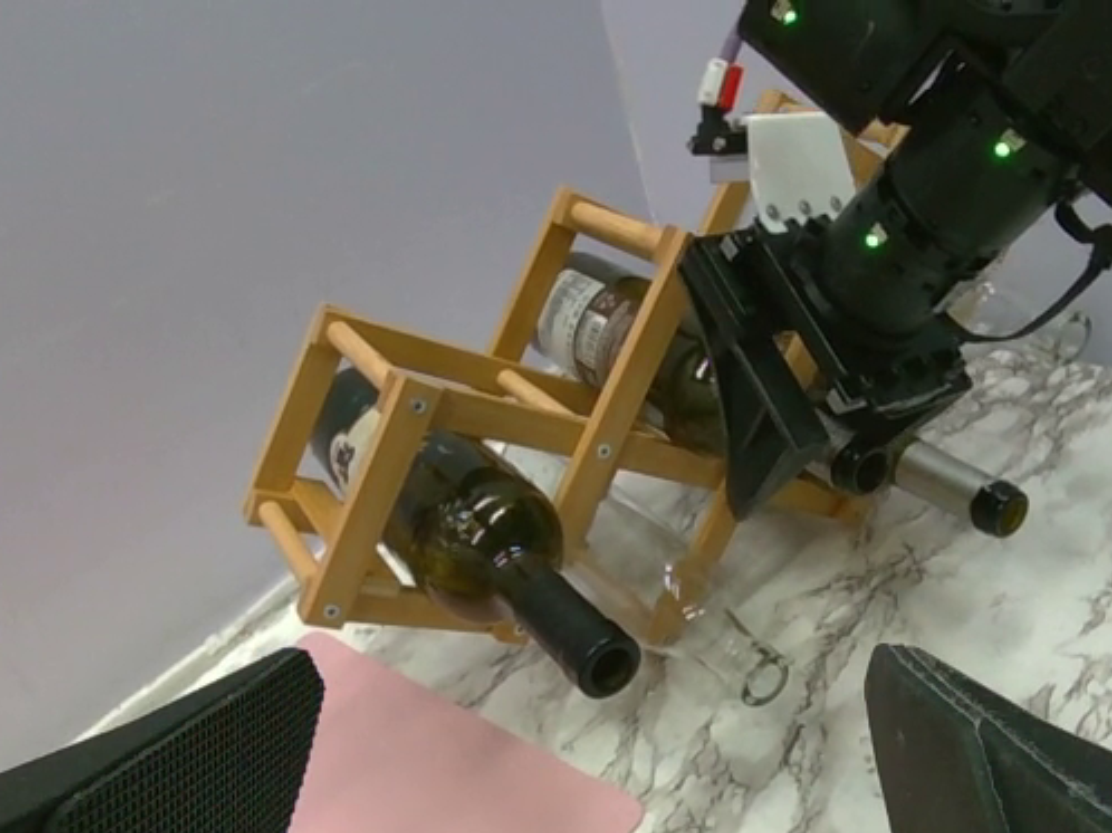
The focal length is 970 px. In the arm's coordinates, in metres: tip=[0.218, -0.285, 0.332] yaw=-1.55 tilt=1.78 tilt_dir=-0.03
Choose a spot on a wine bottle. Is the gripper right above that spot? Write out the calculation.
Wine bottle: pixel (472, 525)
Spot straight below the gripper: below the picture
Gap right in the picture ~ -0.097 m
Gap up in the picture ~ 0.245 m
Picture right, in the arm's axes = (cos(yaw), sin(yaw)) = (cos(-1.55), sin(-1.55)) = (0.021, -1.000)
Picture up, in the arm's axes = (-sin(yaw), cos(yaw)) = (1.000, 0.021)
Move = gap right * picture right + gap up * picture up = -0.097 * (0.021, -1.000) + 0.245 * (1.000, 0.021) = (0.243, 0.102) m
Goal = tip + move = (0.218, -0.285) + (0.243, 0.102) = (0.461, -0.183) m
Distance to move = sqrt(0.243**2 + 0.102**2) = 0.264 m
Lined up (within 0.02 m)? 0.264 >= 0.02, so no
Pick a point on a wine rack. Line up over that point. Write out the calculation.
Wine rack: pixel (472, 407)
Spot straight below the gripper: below the picture
Gap right in the picture ~ -0.090 m
Gap up in the picture ~ 0.287 m
Picture right, in the arm's axes = (cos(yaw), sin(yaw)) = (cos(-1.55), sin(-1.55)) = (0.021, -1.000)
Picture up, in the arm's axes = (-sin(yaw), cos(yaw)) = (1.000, 0.021)
Move = gap right * picture right + gap up * picture up = -0.090 * (0.021, -1.000) + 0.287 * (1.000, 0.021) = (0.285, 0.096) m
Goal = tip + move = (0.218, -0.285) + (0.285, 0.096) = (0.503, -0.189) m
Distance to move = sqrt(0.285**2 + 0.096**2) = 0.301 m
Lined up already (within 0.02 m)? 0.301 >= 0.02, so no
